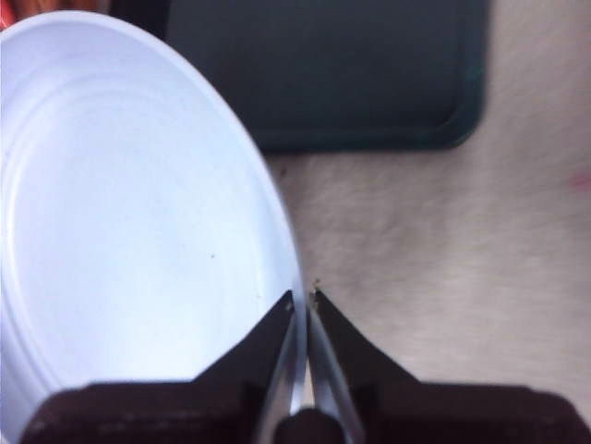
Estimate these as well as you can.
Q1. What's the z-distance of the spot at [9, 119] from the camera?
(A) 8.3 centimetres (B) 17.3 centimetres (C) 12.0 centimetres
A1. (B) 17.3 centimetres

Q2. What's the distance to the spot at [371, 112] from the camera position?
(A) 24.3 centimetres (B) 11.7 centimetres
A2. (A) 24.3 centimetres

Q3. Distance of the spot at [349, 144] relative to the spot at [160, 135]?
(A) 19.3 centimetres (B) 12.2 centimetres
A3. (B) 12.2 centimetres

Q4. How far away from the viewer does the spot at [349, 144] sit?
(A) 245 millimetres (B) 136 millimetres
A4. (A) 245 millimetres

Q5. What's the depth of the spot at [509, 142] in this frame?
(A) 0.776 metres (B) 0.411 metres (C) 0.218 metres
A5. (C) 0.218 metres

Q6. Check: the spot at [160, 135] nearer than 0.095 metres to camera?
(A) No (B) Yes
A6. (A) No

